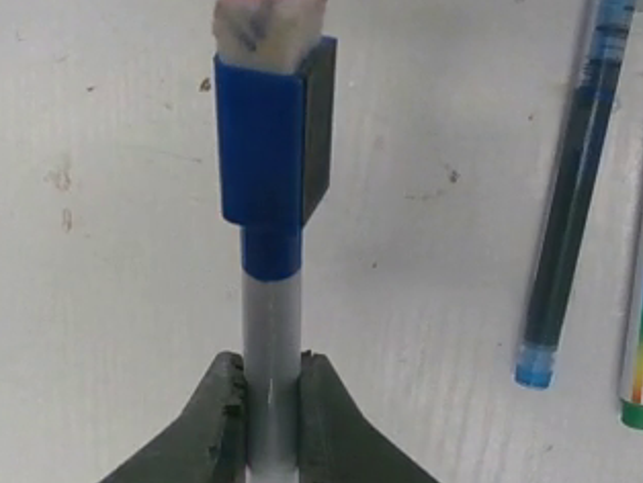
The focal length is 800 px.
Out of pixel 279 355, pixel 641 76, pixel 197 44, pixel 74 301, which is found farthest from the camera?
pixel 74 301

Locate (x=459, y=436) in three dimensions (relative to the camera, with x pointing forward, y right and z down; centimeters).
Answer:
(22.6, 3.9, 5.6)

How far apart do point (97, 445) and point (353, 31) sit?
0.492 feet

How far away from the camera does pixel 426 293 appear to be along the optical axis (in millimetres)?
221

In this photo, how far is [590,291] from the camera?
0.21 metres

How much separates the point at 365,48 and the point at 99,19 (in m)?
0.08

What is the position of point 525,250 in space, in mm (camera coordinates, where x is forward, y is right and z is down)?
(214, 54, 3)

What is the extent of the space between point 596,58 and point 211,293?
0.12m

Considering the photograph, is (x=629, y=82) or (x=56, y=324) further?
(x=56, y=324)

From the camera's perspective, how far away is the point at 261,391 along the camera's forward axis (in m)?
0.12

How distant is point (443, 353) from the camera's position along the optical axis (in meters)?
0.22

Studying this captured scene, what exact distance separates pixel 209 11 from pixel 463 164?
3.16 inches

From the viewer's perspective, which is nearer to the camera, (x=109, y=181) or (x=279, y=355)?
(x=279, y=355)

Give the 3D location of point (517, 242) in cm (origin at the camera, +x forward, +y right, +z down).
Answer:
(21.4, 5.2, 0.0)

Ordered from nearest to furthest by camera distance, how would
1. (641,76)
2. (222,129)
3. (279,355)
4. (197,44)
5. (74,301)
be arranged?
(222,129), (279,355), (641,76), (197,44), (74,301)

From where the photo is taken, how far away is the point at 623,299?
21.1 cm

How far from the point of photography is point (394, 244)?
0.722 feet

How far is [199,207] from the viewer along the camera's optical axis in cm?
22.9

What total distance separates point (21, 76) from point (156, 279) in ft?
0.24

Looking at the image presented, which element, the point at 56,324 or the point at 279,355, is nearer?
the point at 279,355

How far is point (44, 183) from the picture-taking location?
0.781ft

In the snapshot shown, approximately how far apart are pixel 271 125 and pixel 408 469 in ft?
0.14

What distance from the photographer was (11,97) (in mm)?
235
